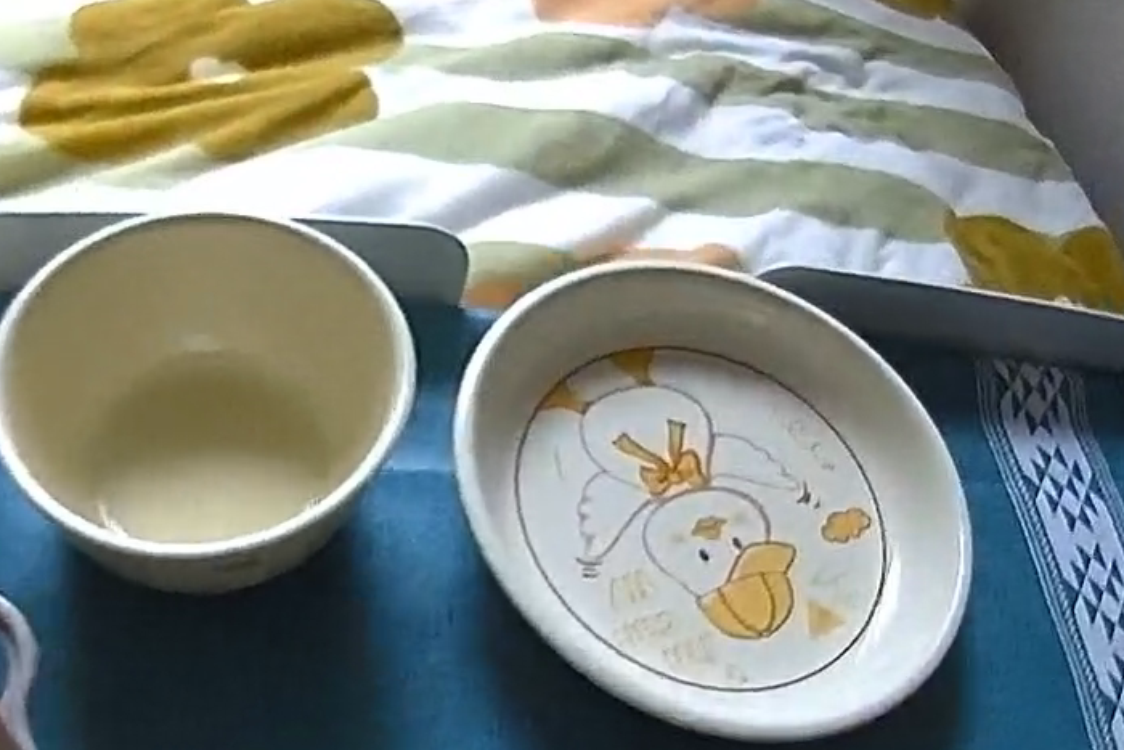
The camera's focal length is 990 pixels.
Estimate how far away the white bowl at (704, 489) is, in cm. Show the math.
Physical size ≈ 17.2 cm
Edge pixels: (518, 305), (908, 694)
Size in pixels = √((908 − 518)² + (694 − 305)²) = 551 px
Distance from the camera = focal length × physical size / size in pixels = 990 × 17.2 / 551 = 30.9 cm
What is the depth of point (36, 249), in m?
0.296
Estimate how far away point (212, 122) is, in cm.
62.1
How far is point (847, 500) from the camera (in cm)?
33.6
